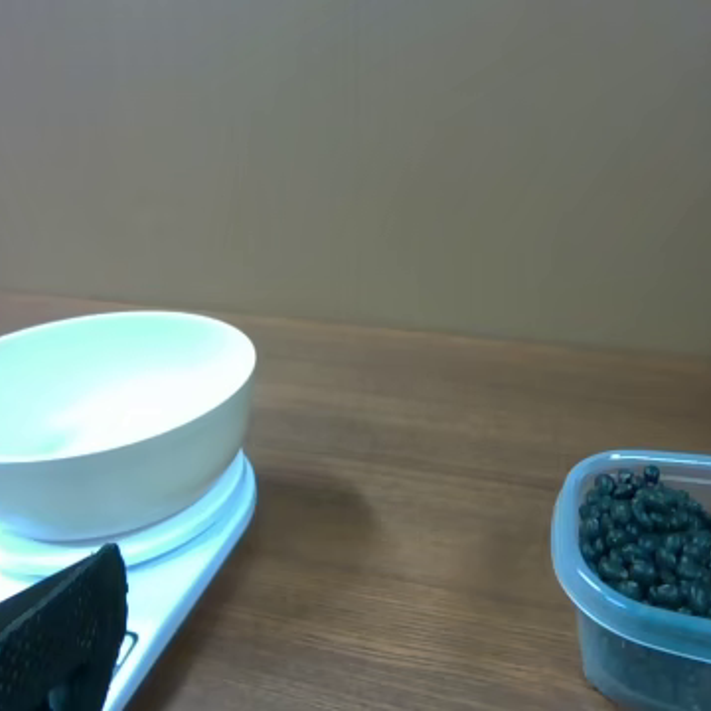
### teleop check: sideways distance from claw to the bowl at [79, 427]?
Left by 0.221 m.

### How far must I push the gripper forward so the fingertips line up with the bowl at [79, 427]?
0.263 m.

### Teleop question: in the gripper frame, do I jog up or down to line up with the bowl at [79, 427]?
Down.

